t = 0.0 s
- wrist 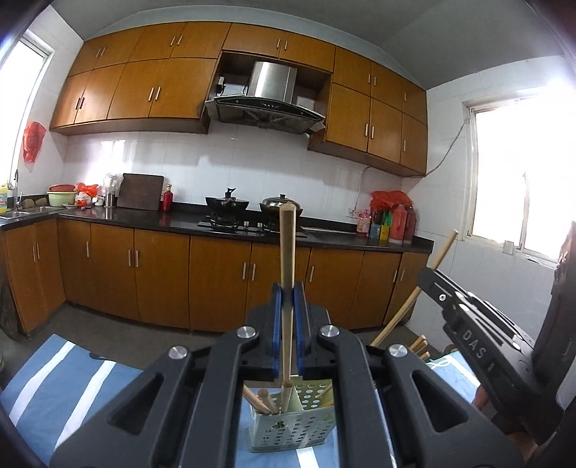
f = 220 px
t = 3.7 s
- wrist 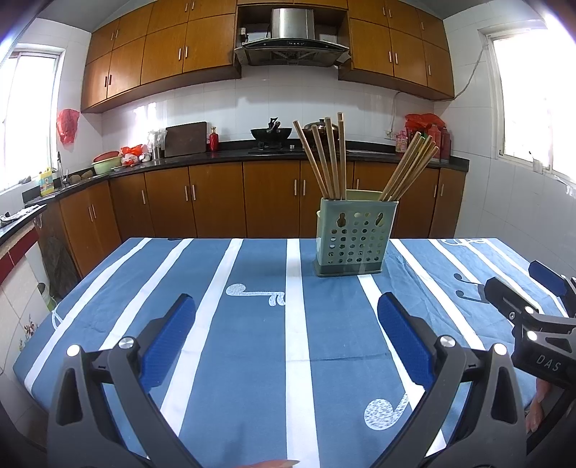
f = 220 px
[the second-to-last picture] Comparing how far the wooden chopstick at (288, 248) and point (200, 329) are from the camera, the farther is point (200, 329).
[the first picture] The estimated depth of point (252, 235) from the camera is 4.4 feet.
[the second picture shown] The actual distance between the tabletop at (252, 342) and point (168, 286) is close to 0.7 feet.
